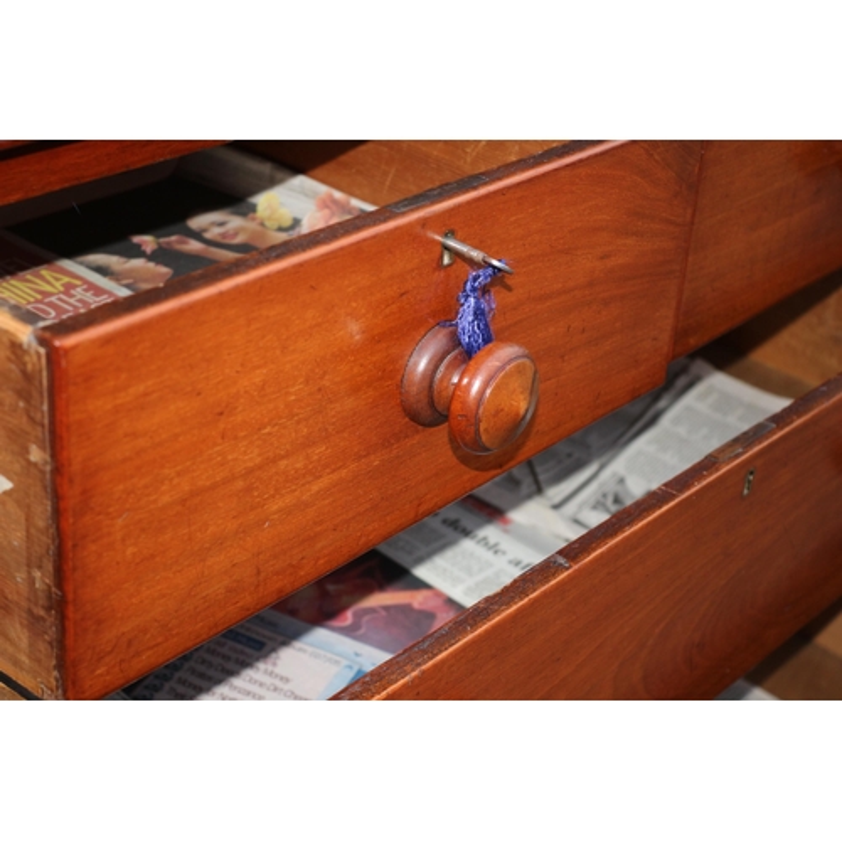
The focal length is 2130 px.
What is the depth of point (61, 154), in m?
0.950
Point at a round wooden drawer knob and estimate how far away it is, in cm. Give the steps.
Location: (470, 389)
Edge pixels: (406, 369), (532, 410)
Size in pixels = sqrt((532 - 406)**2 + (410 - 369)**2) = 133 px
Actual size ~ 5.8 cm
Distance = focal length * actual size / size in pixels = 2130 * 5.8 / 133 = 92.9 cm
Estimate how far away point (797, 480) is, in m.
1.200
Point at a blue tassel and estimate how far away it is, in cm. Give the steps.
Location: (475, 310)
Edge pixels: (468, 357), (484, 266)
Size in pixels = sqrt((484 - 468)**2 + (357 - 266)**2) = 92 px
Actual size ~ 4.0 cm
Distance = focal length * actual size / size in pixels = 2130 * 4.0 / 92 = 92.6 cm
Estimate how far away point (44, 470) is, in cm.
80.2
